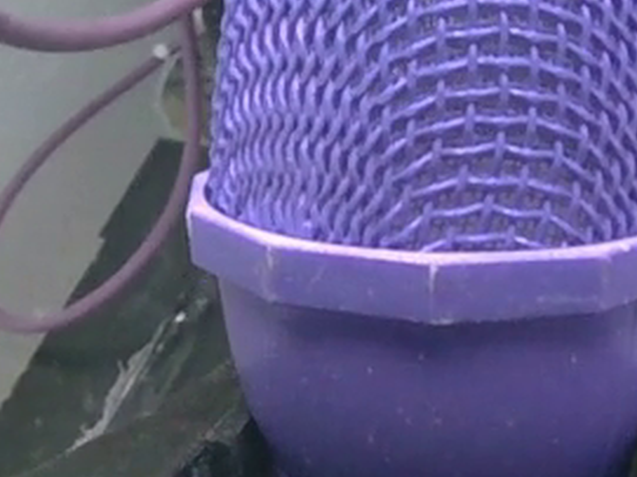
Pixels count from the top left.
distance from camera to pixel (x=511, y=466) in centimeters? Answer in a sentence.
The depth of pixel (x=511, y=466) is 8.9 cm.
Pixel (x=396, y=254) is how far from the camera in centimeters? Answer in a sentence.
Along the camera's viewing axis, pixel (x=396, y=254) is 8.1 cm out.
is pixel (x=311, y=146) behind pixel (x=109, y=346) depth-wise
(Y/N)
N
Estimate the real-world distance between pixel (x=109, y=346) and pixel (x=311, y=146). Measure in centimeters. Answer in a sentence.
A straight line from pixel (x=109, y=346) to pixel (x=311, y=146) would be 44.1 cm long.
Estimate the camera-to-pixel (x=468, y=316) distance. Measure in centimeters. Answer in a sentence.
In camera coordinates, pixel (x=468, y=316) has a depth of 8.0 cm.
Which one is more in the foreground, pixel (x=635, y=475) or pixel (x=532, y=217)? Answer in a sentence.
Depth-wise, of pixel (x=635, y=475) and pixel (x=532, y=217), the nearer is pixel (x=532, y=217).
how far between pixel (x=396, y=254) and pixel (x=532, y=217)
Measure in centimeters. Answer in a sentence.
The segment joining pixel (x=396, y=254) and pixel (x=532, y=217) has a length of 1.1 cm.
